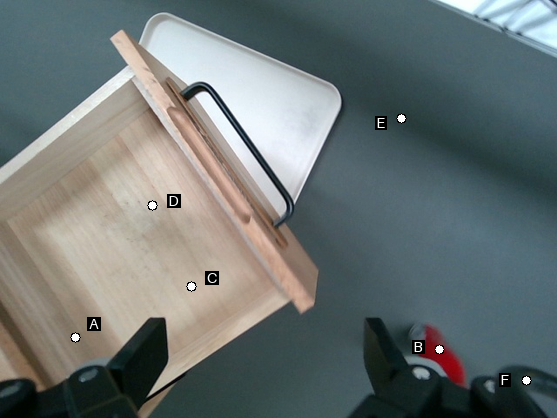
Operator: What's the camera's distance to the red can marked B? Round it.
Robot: 48 centimeters
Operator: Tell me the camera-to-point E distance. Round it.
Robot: 55 centimeters
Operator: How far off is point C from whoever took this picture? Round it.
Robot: 40 centimeters
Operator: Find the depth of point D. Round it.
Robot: 40 centimeters
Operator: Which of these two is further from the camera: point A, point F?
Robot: point A
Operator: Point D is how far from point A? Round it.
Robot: 17 centimeters
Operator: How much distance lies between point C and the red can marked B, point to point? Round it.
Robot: 36 centimeters
